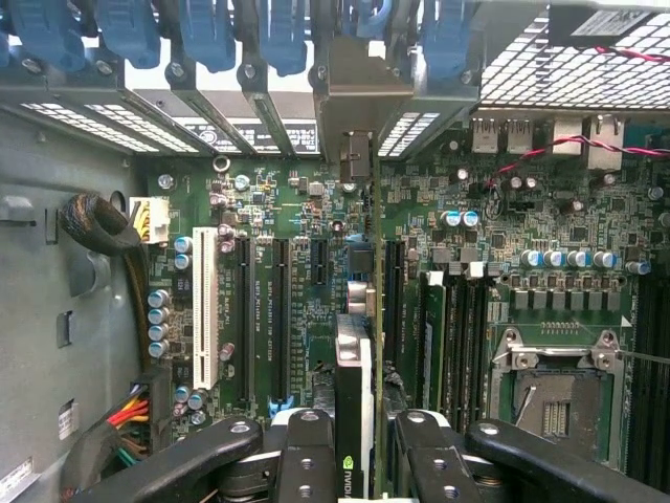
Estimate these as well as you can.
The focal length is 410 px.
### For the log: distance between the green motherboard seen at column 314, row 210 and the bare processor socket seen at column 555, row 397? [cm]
Straight line: 17.2 cm.

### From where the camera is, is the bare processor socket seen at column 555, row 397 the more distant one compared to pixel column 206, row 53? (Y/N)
Y

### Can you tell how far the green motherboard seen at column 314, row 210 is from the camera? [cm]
Depth: 22.6 cm.

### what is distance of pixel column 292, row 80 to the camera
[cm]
Approximately 11.6 cm.

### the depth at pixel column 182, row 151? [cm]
Roughly 21.1 cm from the viewpoint.

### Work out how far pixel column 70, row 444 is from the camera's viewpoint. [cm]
Pixel column 70, row 444 sits about 17.4 cm away.

